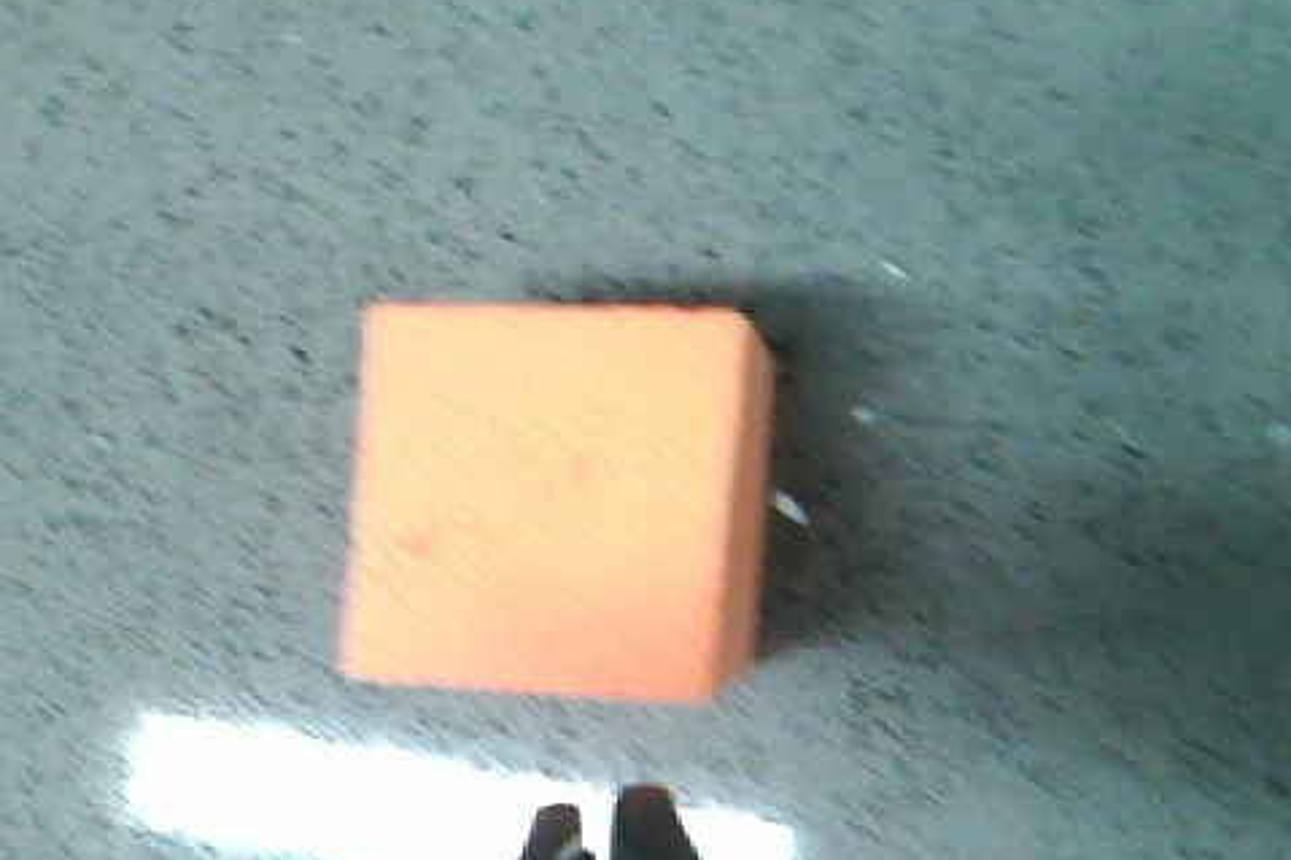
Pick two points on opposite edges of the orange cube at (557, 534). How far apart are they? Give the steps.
Physical size ≈ 5.9 cm
Edges: (548, 695), (572, 305)
Apparent size = √((572 − 548)² + (695 − 305)²) = 391 px
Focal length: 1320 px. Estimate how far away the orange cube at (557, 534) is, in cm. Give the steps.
Depth = focal length × physical size ÷ apparent size = 1320 × 5.9 ÷ 391 = 19.9 cm
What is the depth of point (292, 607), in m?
0.276
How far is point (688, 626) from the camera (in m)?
0.196
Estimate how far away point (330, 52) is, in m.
0.277
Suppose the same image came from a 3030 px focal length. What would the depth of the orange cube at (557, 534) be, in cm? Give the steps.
Depth = focal length × physical size ÷ apparent size = 3030 × 5.9 ÷ 391 = 45.7 cm
